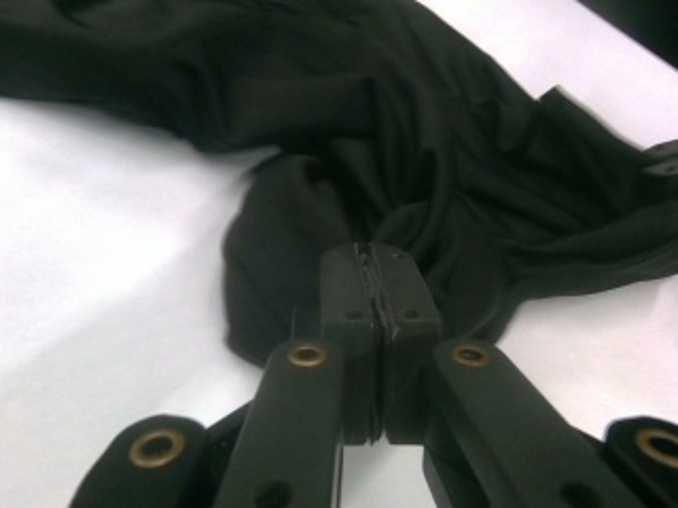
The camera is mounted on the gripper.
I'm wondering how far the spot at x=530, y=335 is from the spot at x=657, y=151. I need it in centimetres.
I'd say 11.6 cm.

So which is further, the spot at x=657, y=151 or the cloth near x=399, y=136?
My answer is the spot at x=657, y=151.

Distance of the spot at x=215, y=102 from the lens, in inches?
Its depth is about 6.4 in.

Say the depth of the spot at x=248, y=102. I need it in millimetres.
Somewhere near 167 mm.

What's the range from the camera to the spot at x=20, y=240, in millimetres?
About 143 mm from the camera.

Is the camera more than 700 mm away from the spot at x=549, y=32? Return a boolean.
False

